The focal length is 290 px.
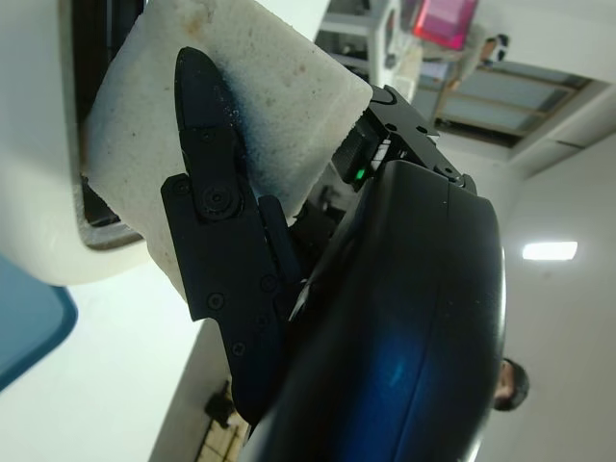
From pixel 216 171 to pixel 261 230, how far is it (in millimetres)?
20

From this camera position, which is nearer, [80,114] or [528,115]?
[80,114]

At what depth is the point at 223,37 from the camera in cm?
9.3

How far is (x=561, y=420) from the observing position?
219.2cm

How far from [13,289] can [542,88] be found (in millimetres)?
4668

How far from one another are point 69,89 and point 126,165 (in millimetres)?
31

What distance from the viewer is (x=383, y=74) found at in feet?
3.903

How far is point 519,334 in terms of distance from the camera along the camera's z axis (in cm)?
301.3

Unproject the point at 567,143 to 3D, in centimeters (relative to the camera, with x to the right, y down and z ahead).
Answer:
(337.1, -102.4, 353.6)

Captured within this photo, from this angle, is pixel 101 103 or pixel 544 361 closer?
pixel 101 103

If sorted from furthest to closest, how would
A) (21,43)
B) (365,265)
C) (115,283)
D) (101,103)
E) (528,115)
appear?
1. (528,115)
2. (115,283)
3. (101,103)
4. (21,43)
5. (365,265)

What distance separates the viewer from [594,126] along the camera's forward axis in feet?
10.231

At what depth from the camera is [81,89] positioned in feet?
0.375

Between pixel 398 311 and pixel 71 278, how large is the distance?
0.461 feet

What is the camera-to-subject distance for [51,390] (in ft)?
1.070

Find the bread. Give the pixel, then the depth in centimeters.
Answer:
(279, 107), 9.2 centimeters

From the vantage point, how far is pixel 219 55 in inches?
3.72

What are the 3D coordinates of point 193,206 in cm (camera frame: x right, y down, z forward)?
(-2.7, -0.5, 7.5)
